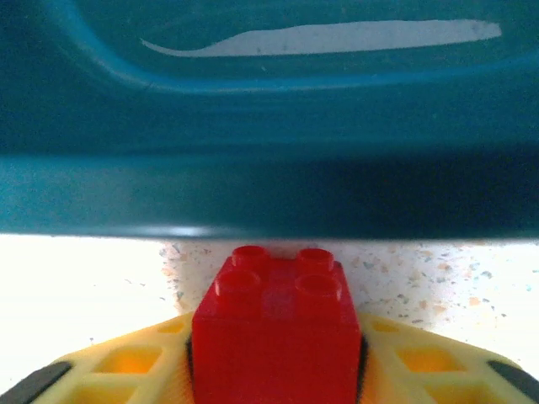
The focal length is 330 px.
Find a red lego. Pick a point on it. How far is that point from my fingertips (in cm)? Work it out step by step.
Where the fingertips would meet: pixel (275, 327), depth ≈ 9.3 cm
Red lego: pixel (278, 334), depth ≈ 6.2 cm
Ahead = object depth - fingertip depth = 6.2 - 9.3 = -3.1 cm
Right of the fingertips ≈ 0.0 cm
Down from the fingertips ≈ -1.0 cm
Distance = √(ahead² + right² + down²) = √((-3.1)² + 0.0² + (-1.0)²) = 3.3 cm
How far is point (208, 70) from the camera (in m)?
0.08
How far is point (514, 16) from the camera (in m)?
0.07
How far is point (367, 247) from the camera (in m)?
0.09
